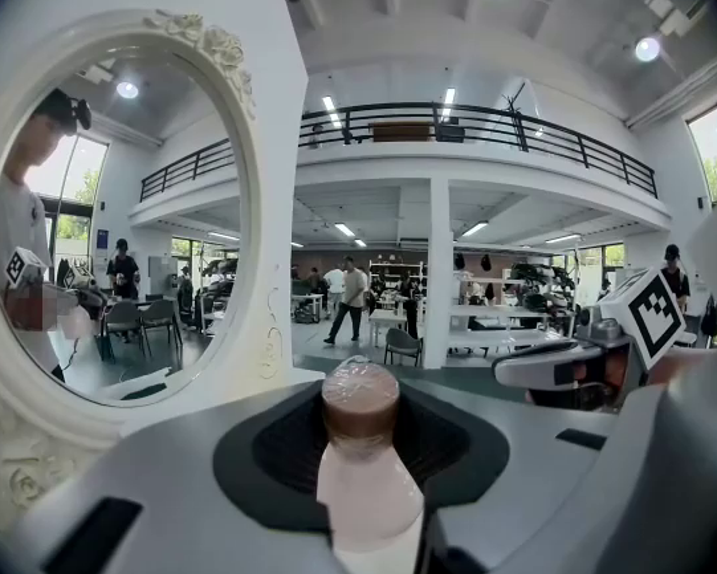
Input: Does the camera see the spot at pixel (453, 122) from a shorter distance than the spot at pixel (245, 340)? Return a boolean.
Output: false
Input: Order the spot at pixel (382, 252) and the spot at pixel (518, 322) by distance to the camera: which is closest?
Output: the spot at pixel (518, 322)
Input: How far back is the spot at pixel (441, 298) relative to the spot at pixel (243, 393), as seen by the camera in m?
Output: about 1.82 m
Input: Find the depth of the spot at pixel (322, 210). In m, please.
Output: about 3.83 m
